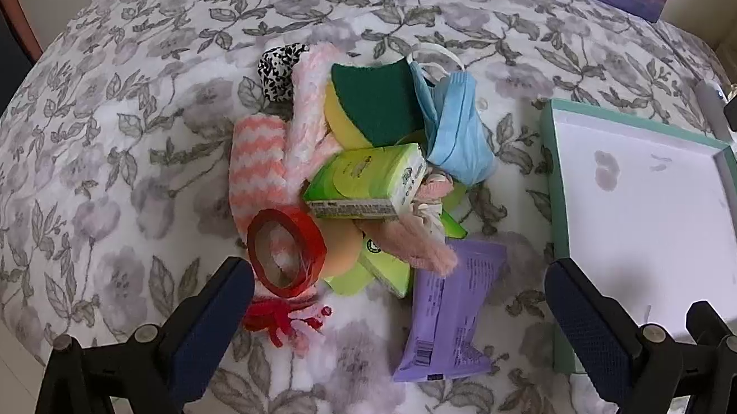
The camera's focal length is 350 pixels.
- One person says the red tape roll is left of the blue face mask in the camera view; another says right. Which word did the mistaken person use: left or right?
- right
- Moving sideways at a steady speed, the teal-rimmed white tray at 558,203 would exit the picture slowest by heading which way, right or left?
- left
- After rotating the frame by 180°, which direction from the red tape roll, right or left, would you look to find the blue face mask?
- left
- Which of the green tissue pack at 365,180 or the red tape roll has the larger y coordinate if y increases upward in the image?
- the green tissue pack
